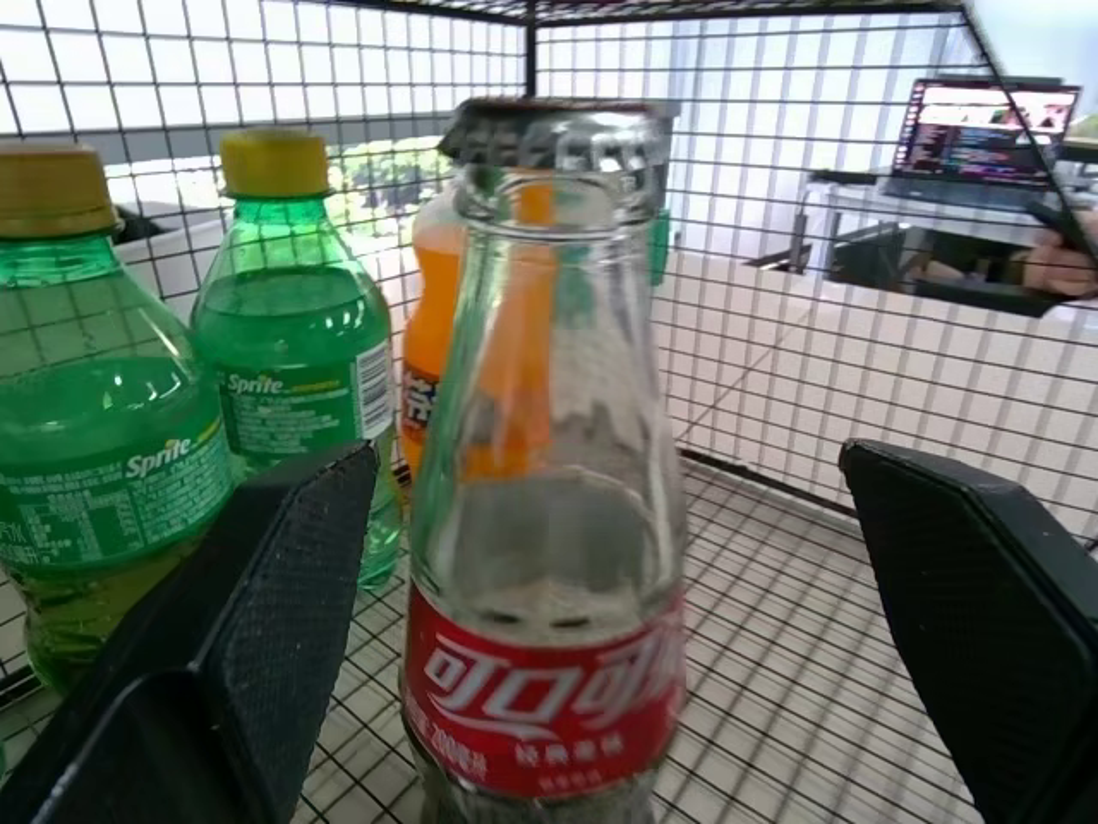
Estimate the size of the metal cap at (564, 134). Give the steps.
Actual span ≈ 3.1 cm
Edge pixels: (449, 130), (663, 138)
Span in the image = √((663 − 449)² + (138 − 130)²) = 214 px
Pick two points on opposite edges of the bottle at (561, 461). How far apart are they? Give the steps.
Actual span ≈ 4.2 cm
Edge pixels: (424, 458), (676, 464)
Span in the image = √((676 − 424)² + (464 − 458)²) = 252 px
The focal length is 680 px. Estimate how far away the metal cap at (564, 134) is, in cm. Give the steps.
Distance = focal length × actual span ÷ span in the image = 680 × 3.1 ÷ 214 = 9.9 cm
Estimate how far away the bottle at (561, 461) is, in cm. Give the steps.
Distance = focal length × actual span ÷ span in the image = 680 × 4.2 ÷ 252 = 11.3 cm
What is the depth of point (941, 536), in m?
0.075
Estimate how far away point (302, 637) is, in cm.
7.0
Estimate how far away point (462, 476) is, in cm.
10.9
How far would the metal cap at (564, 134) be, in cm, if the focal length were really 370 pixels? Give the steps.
Distance = focal length × actual span ÷ span in the image = 370 × 3.1 ÷ 214 = 5.4 cm
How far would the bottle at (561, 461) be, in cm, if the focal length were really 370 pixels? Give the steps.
Distance = focal length × actual span ÷ span in the image = 370 × 4.2 ÷ 252 = 6.2 cm
